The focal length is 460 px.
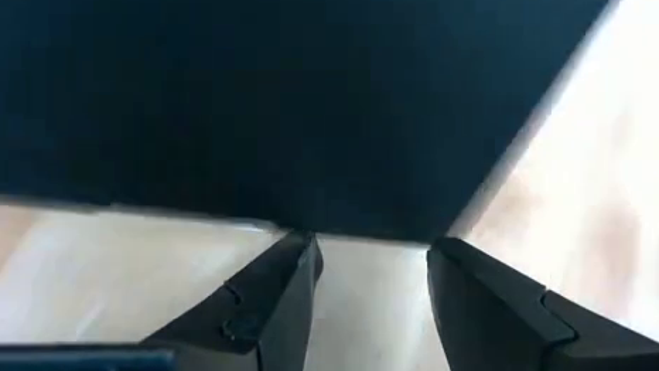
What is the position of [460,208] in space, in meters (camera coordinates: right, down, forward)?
(0.037, 0.007, 0.130)

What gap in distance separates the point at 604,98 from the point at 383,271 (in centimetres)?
11.2

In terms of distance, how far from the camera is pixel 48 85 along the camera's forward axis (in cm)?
9.2

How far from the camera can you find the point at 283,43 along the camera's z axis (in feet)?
0.363

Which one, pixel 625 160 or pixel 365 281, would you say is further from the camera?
pixel 625 160

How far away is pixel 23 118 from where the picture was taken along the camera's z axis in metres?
0.091

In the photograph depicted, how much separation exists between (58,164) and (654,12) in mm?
222

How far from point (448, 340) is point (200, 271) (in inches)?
2.10

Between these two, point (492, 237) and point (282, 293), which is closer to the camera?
point (282, 293)

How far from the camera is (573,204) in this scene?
0.488ft

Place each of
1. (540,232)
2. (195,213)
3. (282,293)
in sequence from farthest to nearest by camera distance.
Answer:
(540,232), (195,213), (282,293)

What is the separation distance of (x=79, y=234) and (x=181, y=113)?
0.107 feet

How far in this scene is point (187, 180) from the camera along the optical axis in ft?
0.335

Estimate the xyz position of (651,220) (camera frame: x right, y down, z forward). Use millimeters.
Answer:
(116, 13, 165)

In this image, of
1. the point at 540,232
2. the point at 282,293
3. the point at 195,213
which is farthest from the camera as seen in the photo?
the point at 540,232

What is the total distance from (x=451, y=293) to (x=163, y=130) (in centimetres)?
7.0

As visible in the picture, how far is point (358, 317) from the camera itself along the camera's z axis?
112 millimetres

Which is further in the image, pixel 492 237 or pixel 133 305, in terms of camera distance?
pixel 492 237

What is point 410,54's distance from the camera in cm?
12.4

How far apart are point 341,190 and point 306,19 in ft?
0.143

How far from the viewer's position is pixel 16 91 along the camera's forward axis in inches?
3.55

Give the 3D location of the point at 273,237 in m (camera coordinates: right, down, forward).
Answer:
(-0.013, 0.012, 0.107)

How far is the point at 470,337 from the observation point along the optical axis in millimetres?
81
